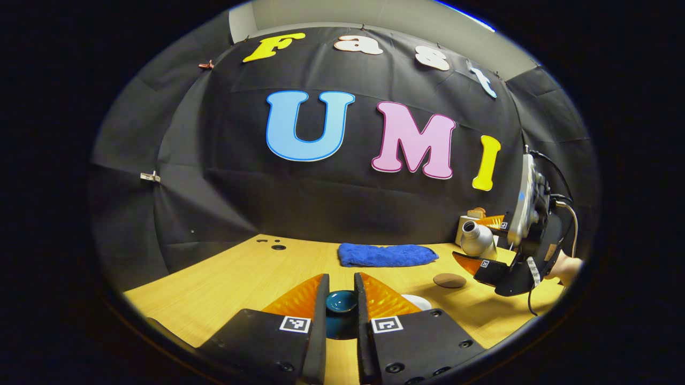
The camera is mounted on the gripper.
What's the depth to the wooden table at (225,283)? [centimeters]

25.9 centimeters.

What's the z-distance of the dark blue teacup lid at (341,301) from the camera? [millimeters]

It's 100 millimeters away.

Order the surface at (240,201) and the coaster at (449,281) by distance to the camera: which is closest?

The closer one is the coaster at (449,281).

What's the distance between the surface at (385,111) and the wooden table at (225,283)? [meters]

I get 0.790 meters.

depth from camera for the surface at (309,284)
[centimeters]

I'd say 11.6 centimeters.

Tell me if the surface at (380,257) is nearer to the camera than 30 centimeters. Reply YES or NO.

NO.

